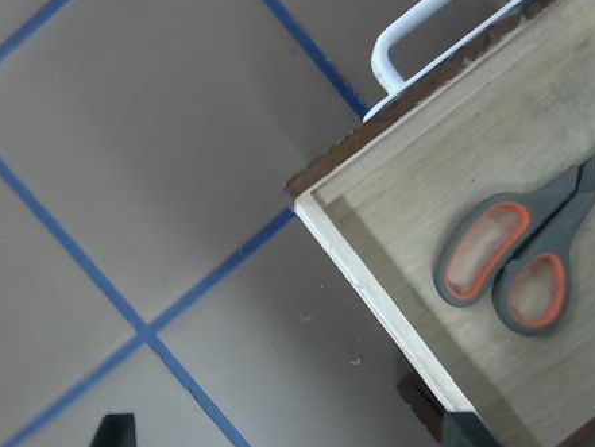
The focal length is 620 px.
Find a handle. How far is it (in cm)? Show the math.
Pixel: (485, 241)
Edges: (478, 205), (521, 243)
Apparent size = √((521 − 478)² + (243 − 205)²) = 57 px
Real size ≈ 3.3 cm
Distance = focal length × real size / apparent size = 620 × 3.3 / 57 = 35.9 cm
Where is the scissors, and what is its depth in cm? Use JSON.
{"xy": [512, 242], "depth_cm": 35.6}
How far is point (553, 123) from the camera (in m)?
0.358
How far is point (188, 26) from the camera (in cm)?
48.7
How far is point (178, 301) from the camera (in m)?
0.494
